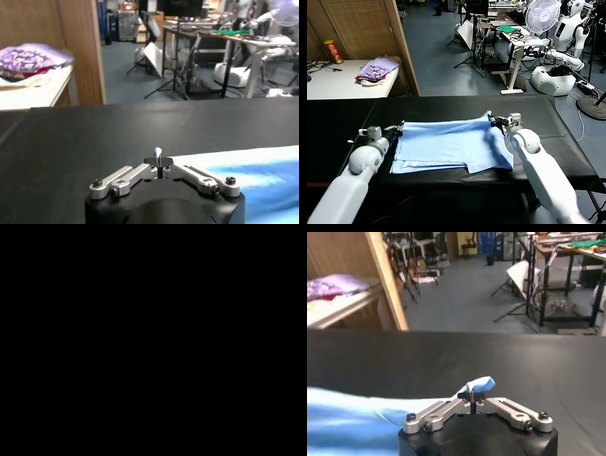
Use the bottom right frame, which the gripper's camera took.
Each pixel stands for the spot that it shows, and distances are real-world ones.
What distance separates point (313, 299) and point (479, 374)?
0.833 meters

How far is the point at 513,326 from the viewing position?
7.360ft

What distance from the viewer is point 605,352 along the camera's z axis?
0.367 metres

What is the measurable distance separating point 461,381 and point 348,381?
0.732 feet

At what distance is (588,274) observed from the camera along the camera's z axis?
3.102m

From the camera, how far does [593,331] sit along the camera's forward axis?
1.906m

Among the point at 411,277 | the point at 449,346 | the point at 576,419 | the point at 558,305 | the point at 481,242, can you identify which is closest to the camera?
the point at 576,419

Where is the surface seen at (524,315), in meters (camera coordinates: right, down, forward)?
(0.834, -0.345, 2.433)

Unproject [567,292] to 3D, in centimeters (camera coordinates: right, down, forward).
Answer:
(164.0, -75.6, 290.4)

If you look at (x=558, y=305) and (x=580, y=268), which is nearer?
(x=558, y=305)

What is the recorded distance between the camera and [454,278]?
4.590 metres

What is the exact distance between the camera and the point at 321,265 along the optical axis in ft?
4.479

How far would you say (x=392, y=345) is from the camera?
0.493m

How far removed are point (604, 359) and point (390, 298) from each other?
93.2cm

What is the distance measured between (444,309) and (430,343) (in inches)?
101.16

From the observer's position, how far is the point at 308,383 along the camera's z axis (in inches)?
15.81

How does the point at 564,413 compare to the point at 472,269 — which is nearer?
the point at 564,413

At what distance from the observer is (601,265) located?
2.977 metres

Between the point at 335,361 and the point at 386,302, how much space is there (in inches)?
31.79

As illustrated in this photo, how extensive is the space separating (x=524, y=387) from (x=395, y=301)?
0.961 metres

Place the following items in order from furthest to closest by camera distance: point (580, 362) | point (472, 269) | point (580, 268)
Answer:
point (472, 269) → point (580, 268) → point (580, 362)

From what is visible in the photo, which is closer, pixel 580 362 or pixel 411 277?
pixel 580 362

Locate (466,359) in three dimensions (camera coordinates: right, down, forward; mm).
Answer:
(20, 30, 407)
